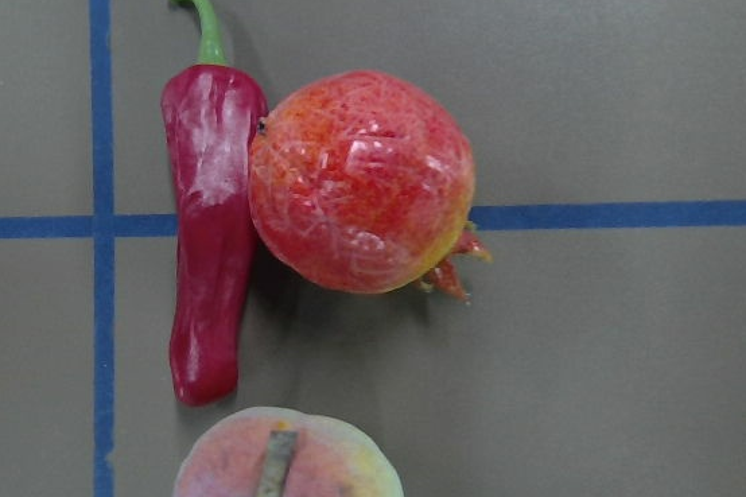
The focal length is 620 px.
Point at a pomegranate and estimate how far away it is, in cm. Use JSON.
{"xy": [362, 163], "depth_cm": 16.7}
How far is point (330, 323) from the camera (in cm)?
24.5
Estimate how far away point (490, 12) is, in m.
0.237
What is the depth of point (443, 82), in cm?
23.9
